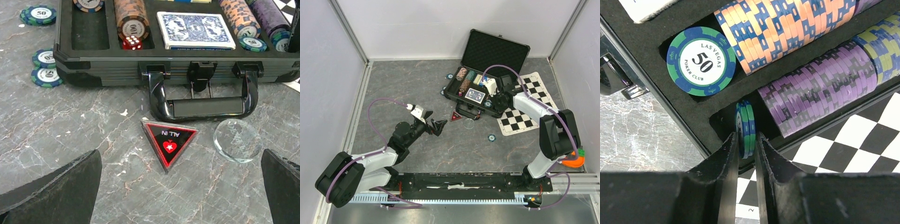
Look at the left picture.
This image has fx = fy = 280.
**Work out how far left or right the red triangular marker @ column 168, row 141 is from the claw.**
The left/right gap between the gripper fingers and the red triangular marker @ column 168, row 141 measures 0.016m left.

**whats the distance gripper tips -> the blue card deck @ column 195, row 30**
Measured from the fingertips, the blue card deck @ column 195, row 30 is 0.242m away.

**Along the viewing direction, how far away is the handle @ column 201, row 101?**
Along the camera's viewing axis, the handle @ column 201, row 101 is 0.327m out.

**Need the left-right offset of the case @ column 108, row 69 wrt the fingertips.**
The lateral offset of the case @ column 108, row 69 from the gripper fingertips is 0.083m left.

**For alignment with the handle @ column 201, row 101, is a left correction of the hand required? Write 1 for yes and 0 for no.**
0

